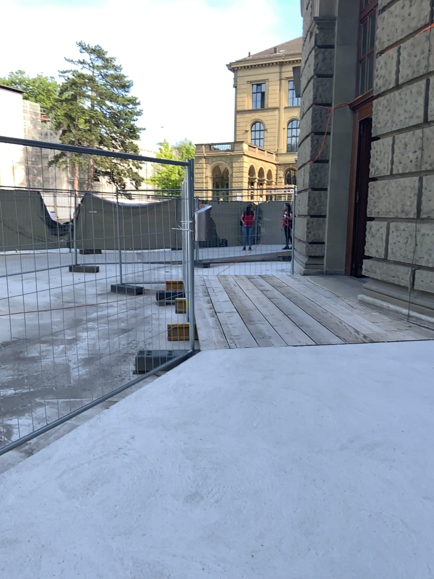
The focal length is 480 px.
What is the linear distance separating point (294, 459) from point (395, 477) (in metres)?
0.53

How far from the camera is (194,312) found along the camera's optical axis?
4.65 m

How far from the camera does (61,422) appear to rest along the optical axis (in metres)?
3.41

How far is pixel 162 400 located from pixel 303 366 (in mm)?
1273

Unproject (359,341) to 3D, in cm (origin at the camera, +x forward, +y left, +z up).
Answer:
(480, -143, -58)

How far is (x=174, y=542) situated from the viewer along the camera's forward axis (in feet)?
6.86

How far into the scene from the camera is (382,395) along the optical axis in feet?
11.4

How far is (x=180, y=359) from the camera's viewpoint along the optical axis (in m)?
4.67

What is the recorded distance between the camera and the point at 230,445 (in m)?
2.85

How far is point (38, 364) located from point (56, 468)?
198 cm

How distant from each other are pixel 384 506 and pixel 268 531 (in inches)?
23.0

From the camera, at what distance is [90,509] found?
2326 mm

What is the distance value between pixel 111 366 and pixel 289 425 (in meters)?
2.12

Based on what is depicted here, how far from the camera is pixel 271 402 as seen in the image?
3.40 metres

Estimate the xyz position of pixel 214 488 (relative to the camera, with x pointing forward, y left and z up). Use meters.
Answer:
(2.46, 0.01, -1.05)

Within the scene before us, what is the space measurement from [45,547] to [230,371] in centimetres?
217

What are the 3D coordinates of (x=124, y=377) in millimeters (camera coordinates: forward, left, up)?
(4457, 850, -876)

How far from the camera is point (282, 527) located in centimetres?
217
